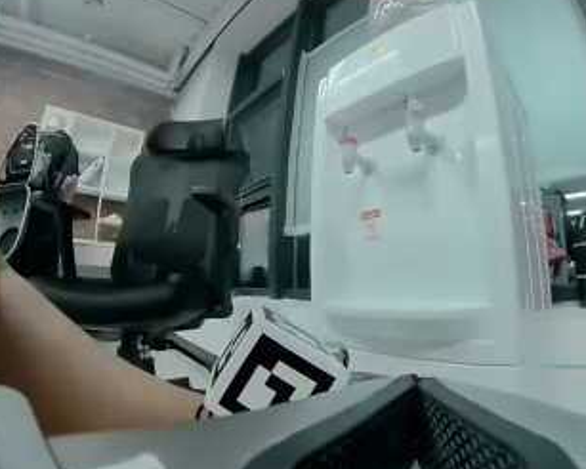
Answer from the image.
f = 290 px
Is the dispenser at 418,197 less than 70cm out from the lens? yes
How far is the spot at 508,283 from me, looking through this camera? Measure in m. ~0.201m
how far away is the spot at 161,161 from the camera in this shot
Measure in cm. ~127.2cm
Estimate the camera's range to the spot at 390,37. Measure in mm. ~353mm
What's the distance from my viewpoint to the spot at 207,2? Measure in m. ~2.377m
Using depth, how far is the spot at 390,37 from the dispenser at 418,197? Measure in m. ~0.242m
